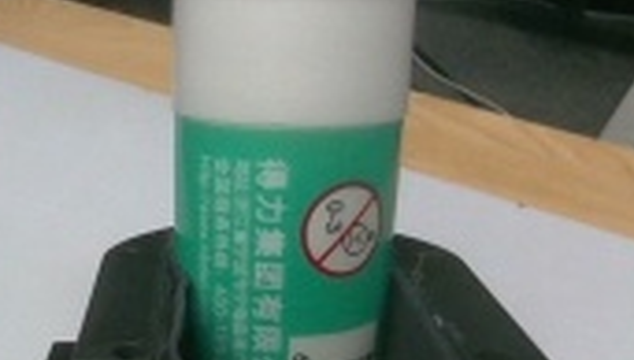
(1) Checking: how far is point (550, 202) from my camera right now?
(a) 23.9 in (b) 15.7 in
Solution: b
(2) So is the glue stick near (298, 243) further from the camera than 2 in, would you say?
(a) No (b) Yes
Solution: b
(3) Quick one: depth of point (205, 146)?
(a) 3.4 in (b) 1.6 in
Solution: a
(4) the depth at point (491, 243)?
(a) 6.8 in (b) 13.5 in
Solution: b
